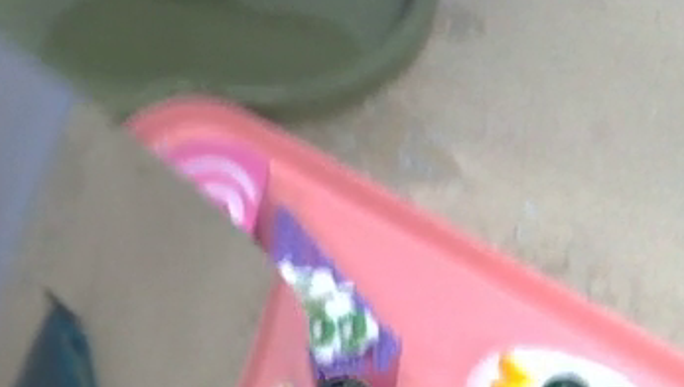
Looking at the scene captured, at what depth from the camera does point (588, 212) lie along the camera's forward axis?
364 millimetres

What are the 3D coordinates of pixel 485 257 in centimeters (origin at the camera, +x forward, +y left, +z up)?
(33.4, -5.2, -2.5)

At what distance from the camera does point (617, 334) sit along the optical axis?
32.3 cm

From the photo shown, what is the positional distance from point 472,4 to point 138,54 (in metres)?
0.156

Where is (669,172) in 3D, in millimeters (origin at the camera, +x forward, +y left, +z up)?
(379, -131, 7)

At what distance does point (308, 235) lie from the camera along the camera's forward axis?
12.07 inches

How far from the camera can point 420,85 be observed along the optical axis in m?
0.395

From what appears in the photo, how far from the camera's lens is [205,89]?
37.6cm

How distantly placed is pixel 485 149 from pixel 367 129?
0.050m

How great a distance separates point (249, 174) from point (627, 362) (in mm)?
152

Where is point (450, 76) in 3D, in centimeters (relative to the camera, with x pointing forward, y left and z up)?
(39.9, -4.5, 5.0)

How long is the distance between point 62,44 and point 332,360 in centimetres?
21.1

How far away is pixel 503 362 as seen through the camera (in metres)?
0.272

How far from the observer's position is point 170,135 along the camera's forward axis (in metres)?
0.360

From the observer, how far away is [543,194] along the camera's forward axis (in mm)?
367

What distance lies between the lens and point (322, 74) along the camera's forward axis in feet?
1.280

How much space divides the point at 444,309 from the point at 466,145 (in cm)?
8.2
